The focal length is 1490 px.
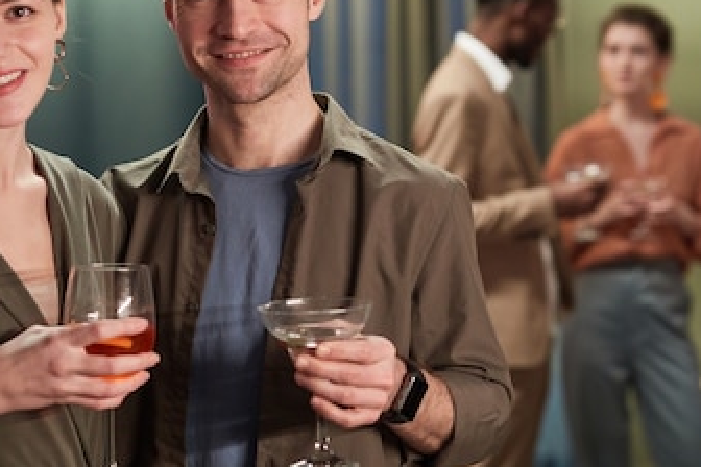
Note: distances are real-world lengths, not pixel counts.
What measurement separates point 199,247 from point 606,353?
208 cm

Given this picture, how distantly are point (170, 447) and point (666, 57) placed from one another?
2246 millimetres

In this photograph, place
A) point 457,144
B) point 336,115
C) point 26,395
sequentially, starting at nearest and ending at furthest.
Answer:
point 26,395 → point 336,115 → point 457,144

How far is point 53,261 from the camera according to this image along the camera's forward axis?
1375 mm

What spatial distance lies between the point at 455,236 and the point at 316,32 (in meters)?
0.94

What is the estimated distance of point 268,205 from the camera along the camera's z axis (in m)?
1.44

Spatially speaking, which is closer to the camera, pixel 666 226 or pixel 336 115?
pixel 336 115

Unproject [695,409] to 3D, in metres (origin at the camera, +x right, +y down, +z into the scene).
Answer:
(0.78, 0.40, 3.37)

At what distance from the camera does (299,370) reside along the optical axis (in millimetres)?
1257

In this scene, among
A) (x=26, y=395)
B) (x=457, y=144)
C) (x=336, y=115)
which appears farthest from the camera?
(x=457, y=144)

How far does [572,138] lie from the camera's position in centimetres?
343

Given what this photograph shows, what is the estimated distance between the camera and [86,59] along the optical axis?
1604 millimetres

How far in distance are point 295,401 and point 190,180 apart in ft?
0.76

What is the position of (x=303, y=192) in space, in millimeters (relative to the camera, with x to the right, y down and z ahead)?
(-45, -39, 1413)

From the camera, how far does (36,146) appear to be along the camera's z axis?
4.82ft

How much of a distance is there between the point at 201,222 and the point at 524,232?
1.68m

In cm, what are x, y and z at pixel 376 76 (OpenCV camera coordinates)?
(4, -27, 250)

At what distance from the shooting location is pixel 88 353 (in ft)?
4.04

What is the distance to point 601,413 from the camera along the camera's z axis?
11.2 ft

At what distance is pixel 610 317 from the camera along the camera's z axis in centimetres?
333

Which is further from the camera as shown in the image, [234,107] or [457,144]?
[457,144]

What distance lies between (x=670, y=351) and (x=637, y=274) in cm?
20
